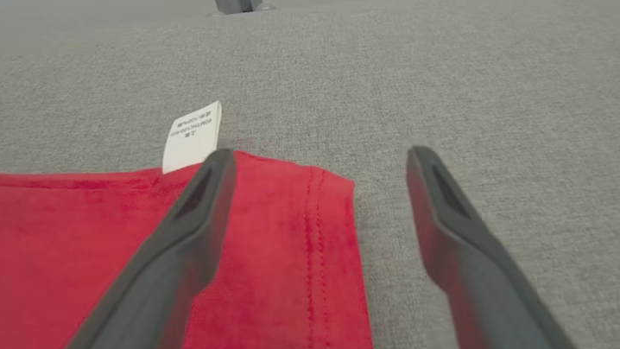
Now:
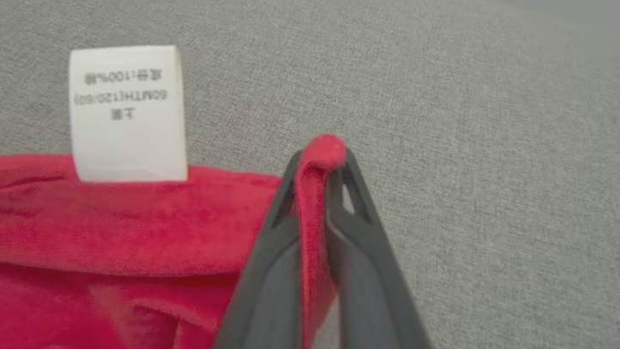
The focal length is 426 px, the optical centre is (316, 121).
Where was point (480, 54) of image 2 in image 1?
[375, 45]
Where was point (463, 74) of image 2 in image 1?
[365, 66]
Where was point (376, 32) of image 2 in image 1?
[272, 59]
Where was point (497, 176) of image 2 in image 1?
[428, 142]
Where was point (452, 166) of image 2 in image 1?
[383, 149]
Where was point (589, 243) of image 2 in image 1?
[533, 168]
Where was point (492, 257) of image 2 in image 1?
hidden
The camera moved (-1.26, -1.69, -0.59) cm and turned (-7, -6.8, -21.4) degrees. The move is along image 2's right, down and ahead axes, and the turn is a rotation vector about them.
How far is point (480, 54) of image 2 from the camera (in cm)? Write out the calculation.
In image 1: (375, 45)
Lens distortion: small
With the camera's turn undone = (375, 45) rotated by (7, 6.8, 21.4) degrees = (464, 26)
Parallax in y = 26 - 54 = -28 px
Pixels from centre = 26 - 121 = -95 px
Depth = (focal length * move down - pixels from centre * move ahead) / parallax = (426 * (-1.69) - (-95) * (-0.59)) / (-28) = (-719.94 - 56.05) / (-28) = -775.99 / (-28) = 27.7 cm
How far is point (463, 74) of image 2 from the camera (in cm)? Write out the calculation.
In image 1: (365, 66)
Lens distortion: small
With the camera's turn undone = (365, 66) rotated by (7, 6.8, 21.4) degrees = (445, 44)
Parallax in y = 44 - 74 = -30 px
Pixels from centre = 44 - 121 = -77 px
Depth = (focal length * move down - pixels from centre * move ahead) / parallax = (426 * (-1.69) - (-77) * (-0.59)) / (-30) = (-719.94 - 45.43) / (-30) = -765.37 / (-30) = 25.5 cm
